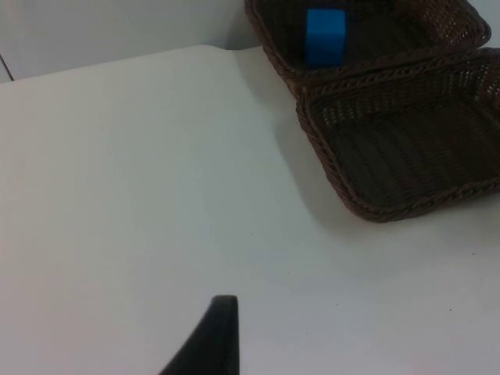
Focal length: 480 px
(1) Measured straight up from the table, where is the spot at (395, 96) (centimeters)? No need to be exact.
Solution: 4 centimeters
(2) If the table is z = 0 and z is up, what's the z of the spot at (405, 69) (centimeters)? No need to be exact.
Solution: 6 centimeters
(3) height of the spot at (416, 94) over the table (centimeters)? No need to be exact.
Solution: 3 centimeters
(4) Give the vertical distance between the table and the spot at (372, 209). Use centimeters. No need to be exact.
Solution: 7 centimeters
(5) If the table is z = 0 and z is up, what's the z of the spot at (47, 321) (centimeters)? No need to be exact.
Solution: 0 centimeters
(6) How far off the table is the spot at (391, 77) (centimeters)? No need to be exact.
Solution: 6 centimeters
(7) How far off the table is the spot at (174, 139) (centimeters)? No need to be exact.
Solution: 0 centimeters
